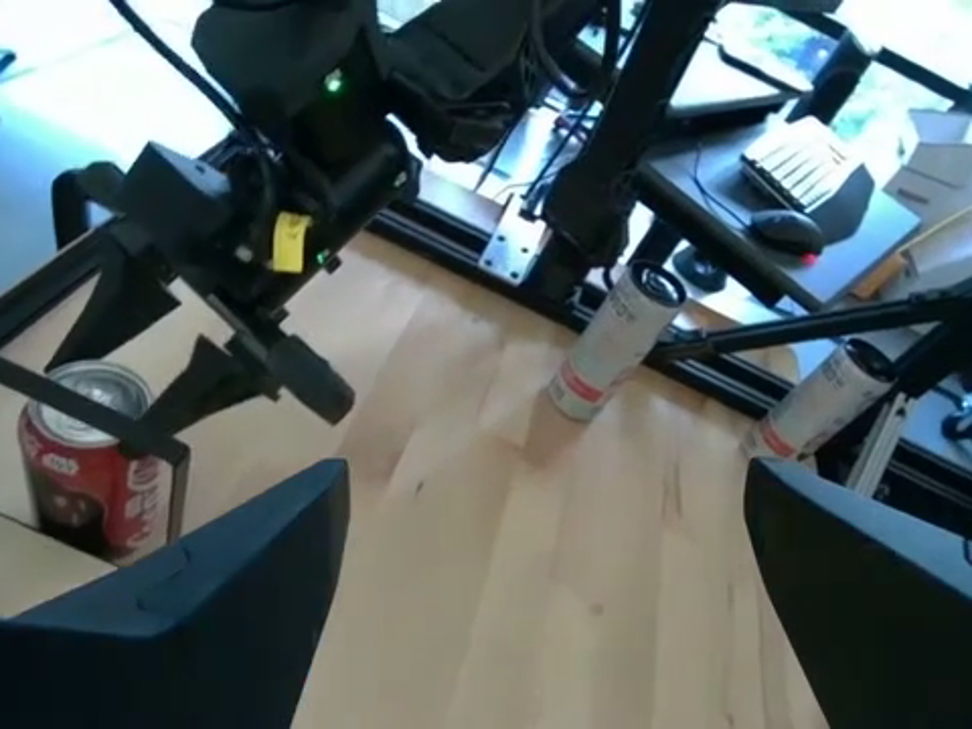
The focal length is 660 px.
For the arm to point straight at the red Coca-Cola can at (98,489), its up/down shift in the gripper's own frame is 11.6 cm down.
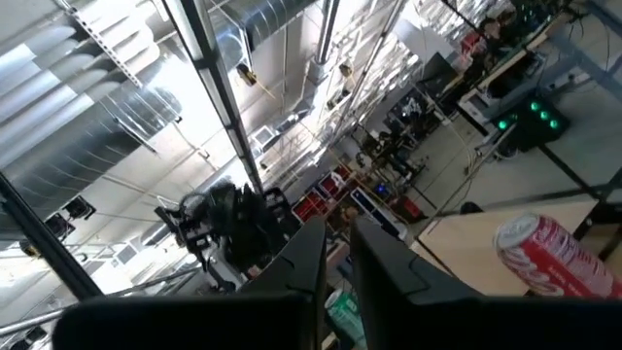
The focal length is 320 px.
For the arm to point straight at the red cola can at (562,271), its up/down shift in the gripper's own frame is 13.0 cm down.
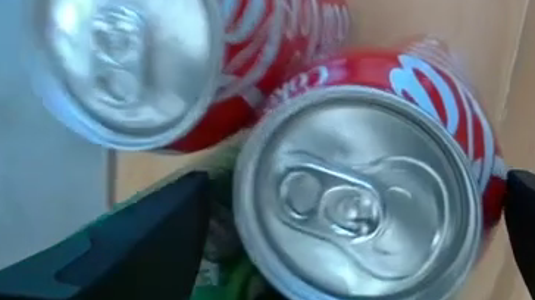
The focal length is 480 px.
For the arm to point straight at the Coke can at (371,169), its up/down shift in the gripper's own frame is 0.8 cm up.
